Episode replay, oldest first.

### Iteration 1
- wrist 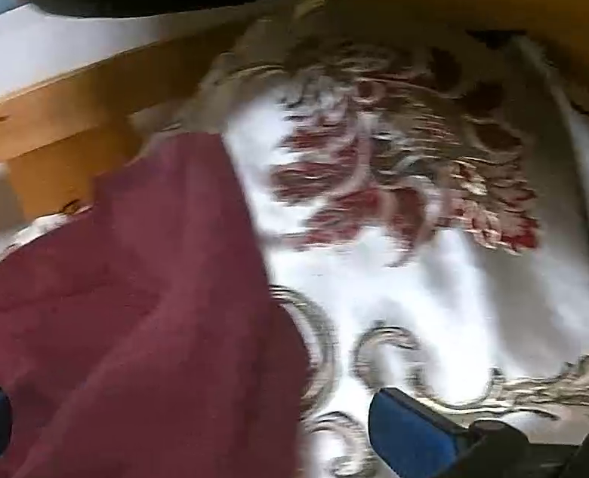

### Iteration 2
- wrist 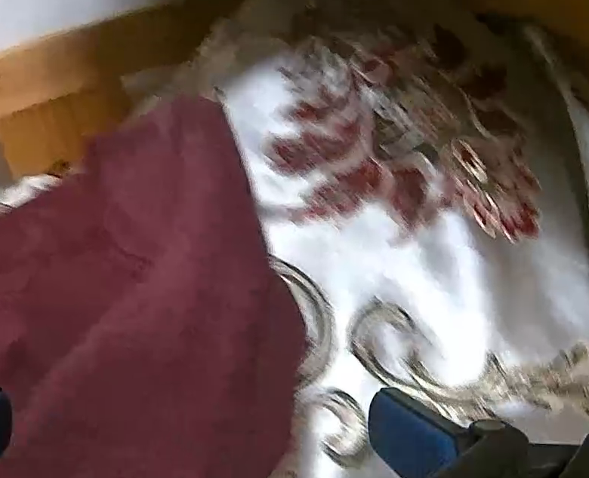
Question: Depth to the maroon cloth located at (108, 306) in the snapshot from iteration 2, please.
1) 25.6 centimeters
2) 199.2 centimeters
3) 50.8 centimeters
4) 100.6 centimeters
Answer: 1)

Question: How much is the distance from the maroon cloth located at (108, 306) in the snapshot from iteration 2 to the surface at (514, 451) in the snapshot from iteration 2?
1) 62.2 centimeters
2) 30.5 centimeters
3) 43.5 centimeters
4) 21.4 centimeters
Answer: 4)

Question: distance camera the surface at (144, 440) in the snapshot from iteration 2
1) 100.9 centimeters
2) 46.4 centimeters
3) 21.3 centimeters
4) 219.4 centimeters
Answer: 3)

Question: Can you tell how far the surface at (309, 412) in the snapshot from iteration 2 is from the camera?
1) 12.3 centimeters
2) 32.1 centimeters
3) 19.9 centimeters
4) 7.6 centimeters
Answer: 3)

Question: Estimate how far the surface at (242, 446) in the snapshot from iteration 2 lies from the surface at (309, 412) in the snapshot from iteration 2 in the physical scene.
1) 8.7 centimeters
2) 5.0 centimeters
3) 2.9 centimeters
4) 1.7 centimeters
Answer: 3)

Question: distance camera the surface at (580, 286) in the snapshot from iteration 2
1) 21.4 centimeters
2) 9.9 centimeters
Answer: 1)

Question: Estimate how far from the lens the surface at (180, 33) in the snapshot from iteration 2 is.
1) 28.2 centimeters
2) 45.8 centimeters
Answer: 2)

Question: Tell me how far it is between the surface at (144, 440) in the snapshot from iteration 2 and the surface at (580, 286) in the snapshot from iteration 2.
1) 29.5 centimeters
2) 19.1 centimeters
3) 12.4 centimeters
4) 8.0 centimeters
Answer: 2)

